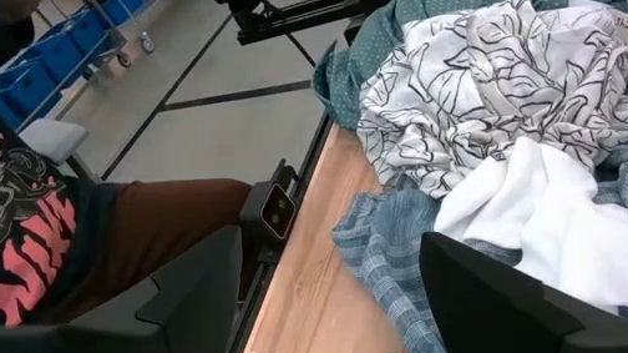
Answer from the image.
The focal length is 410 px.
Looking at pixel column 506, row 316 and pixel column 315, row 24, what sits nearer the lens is pixel column 506, row 316.
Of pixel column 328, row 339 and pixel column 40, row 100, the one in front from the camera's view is pixel column 328, row 339.
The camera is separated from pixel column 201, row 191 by 30.8in.
